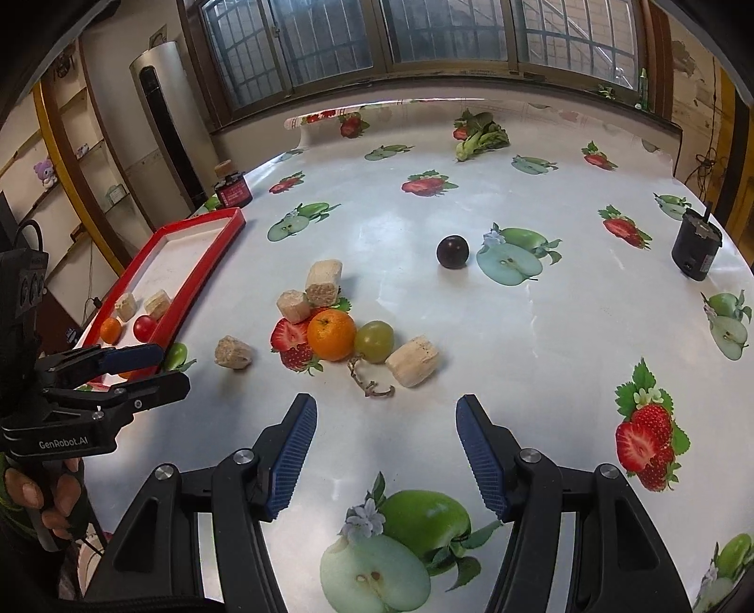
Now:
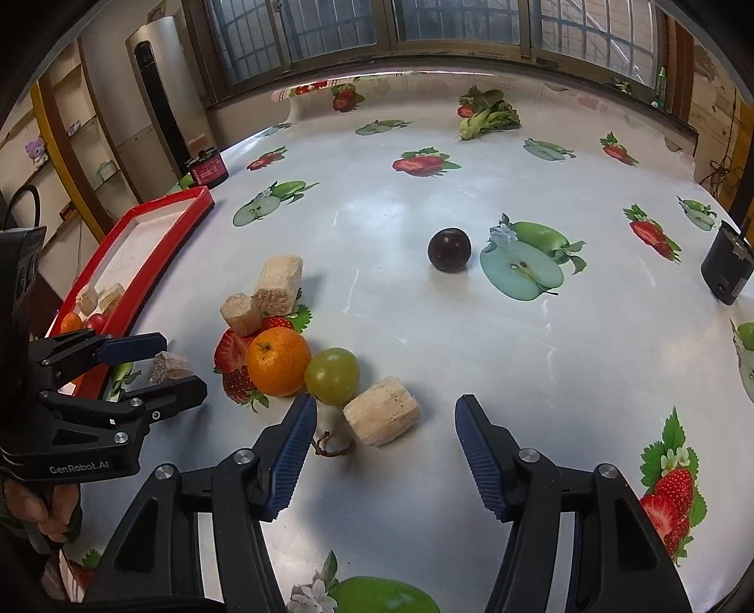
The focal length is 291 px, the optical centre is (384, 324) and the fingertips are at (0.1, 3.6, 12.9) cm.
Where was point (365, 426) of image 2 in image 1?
[404, 367]
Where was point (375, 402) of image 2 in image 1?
[409, 350]
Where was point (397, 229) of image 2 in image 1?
[411, 239]
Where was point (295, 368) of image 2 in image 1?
[347, 336]
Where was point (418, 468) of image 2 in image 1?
[443, 404]
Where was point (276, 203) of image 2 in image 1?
[305, 222]
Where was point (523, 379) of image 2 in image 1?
[513, 339]
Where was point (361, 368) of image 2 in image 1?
[395, 336]
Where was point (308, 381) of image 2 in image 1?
[358, 344]
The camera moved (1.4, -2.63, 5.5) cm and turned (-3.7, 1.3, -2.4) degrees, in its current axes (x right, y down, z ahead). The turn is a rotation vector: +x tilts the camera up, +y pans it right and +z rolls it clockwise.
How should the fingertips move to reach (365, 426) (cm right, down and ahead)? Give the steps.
In image 1: (404, 367)
Lens distortion: small
Without the rotation = (404, 367) rotated by (3.7, -1.3, 2.4) degrees = (396, 349)
Disparity in y = 349 − 426 = -77 px
Pixels from centre = 349 − 324 = 25 px
Depth = (focal length × move down − pixels from centre × move ahead) / disparity = (291 × (-2.63) − 25 × 5.5) / (-77) = (-765.33 − 137.5) / (-77) = -902.83 / (-77) = 11.7 cm
Right of the camera ≈ -0.8 cm
Down from the camera ≈ 4.3 cm
Offset = (right, down, depth) − fingertips = (-0.8, 4.3, 11.7) − (0.1, 3.6, 12.9) = (-0.9, 0.7, -1.2) cm
Between the fingers? yes
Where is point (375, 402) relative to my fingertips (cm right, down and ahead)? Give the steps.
In image 1: (409, 350)
Lens distortion: small
Without the rotation = (409, 350) rotated by (3.7, -1.3, 2.4) degrees = (402, 332)
Disparity in y = 332 − 402 = -70 px
Pixels from centre = 332 − 324 = 8 px
Depth = (focal length × move down − pixels from centre × move ahead) / disparity = (291 × (-2.63) − 8 × 5.5) / (-70) = (-765.33 − 44) / (-70) = -809.33 / (-70) = 11.6 cm
Right of the camera = (x − centre x) × depth / focal length = (375 − 384) × 11.6 / 291 = -0.4 cm
Down from the camera = (y − centre y) × depth / focal length = (402 − 324) × 11.6 / 291 = 3.1 cm
Offset = (right, down, depth) − fingertips = (-0.4, 3.1, 11.6) − (0.1, 3.6, 12.9) = (-0.5, -0.5, -1.3) cm
Between the fingers? yes
